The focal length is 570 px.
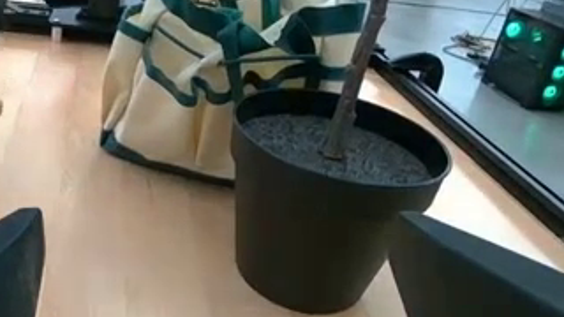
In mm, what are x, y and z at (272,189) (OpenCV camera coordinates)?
(-6, 16, 298)

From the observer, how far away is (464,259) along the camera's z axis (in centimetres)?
9.2

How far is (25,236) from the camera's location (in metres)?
0.087

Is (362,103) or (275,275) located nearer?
(275,275)

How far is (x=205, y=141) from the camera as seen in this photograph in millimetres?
392

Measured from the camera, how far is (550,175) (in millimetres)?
2621

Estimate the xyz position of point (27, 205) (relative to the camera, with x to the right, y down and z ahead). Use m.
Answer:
(-0.168, 0.031, 0.356)

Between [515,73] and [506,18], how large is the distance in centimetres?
33.3

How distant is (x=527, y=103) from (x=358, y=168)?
329.9 centimetres

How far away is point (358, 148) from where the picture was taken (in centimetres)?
34.6

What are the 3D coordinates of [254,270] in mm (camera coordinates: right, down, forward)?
(-17, 64, 334)

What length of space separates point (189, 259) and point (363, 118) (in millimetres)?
141

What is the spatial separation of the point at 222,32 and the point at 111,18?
376mm

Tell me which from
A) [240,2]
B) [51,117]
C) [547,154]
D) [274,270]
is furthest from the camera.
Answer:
[547,154]

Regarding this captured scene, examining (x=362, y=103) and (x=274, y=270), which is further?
(x=362, y=103)

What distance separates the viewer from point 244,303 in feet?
1.073

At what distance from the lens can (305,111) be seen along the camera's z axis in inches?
14.79

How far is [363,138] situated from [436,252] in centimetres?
26.8

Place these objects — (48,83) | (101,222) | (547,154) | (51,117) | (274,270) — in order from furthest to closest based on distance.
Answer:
(547,154) > (48,83) > (51,117) > (101,222) > (274,270)

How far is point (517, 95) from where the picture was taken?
3.420 m

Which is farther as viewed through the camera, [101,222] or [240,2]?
[240,2]

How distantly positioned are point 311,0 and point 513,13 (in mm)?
3419

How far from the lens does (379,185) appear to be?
280 millimetres
